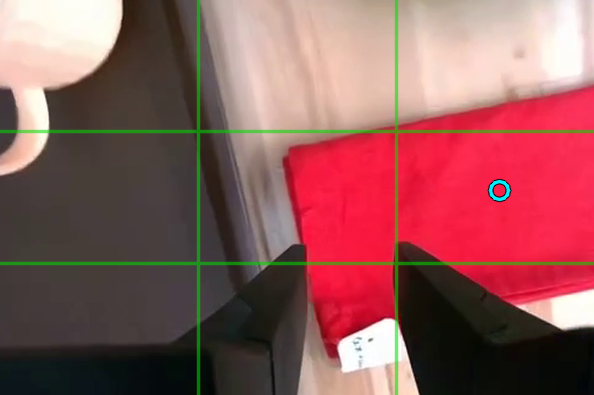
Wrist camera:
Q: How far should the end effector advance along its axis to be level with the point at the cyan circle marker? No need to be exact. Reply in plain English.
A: 4 inches from the fingertips.
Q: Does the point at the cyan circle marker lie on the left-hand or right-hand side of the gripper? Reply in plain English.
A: Right, no doubt.
